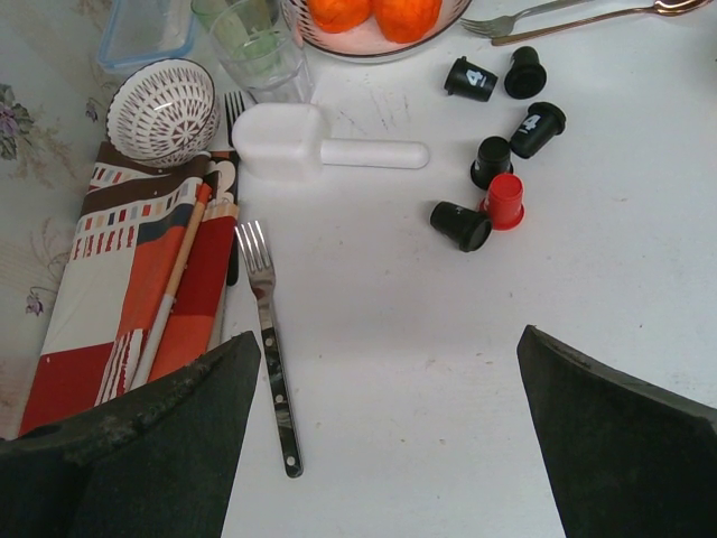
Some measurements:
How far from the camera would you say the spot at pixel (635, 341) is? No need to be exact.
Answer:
Roughly 321 mm.
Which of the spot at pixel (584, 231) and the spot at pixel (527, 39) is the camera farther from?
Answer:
The spot at pixel (527, 39).
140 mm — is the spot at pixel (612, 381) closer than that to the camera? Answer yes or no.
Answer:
Yes.
